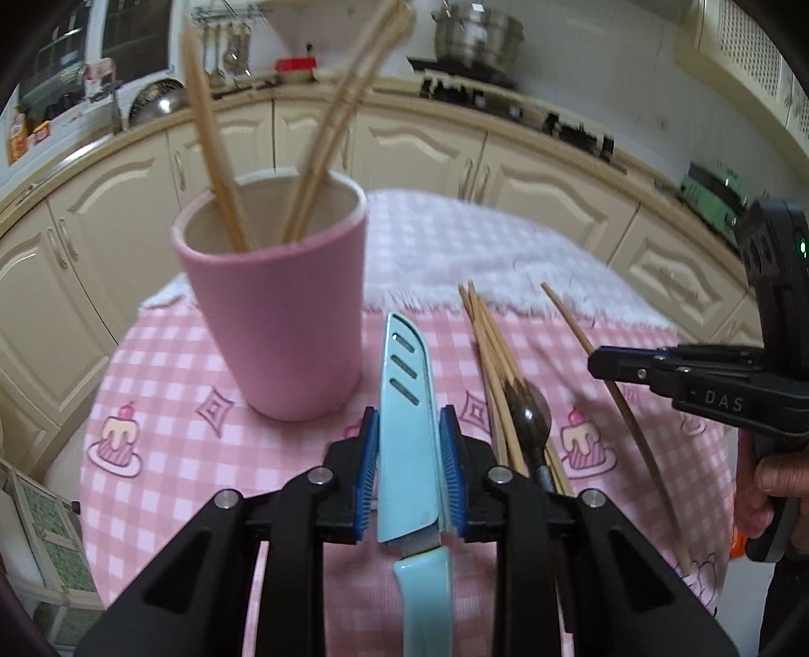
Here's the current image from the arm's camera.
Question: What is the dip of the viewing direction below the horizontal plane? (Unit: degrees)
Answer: roughly 48°

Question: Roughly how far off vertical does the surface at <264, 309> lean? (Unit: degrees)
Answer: roughly 1°

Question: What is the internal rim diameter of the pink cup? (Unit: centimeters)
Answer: roughly 7.4 cm

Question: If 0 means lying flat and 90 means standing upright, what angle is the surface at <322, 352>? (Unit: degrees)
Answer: roughly 88°

